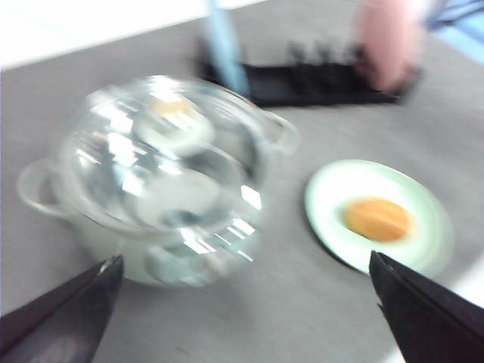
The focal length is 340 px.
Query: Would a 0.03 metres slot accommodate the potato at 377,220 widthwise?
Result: no
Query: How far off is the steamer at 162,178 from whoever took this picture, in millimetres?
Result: 494 millimetres
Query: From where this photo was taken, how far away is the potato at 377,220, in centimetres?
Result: 47.7 centimetres
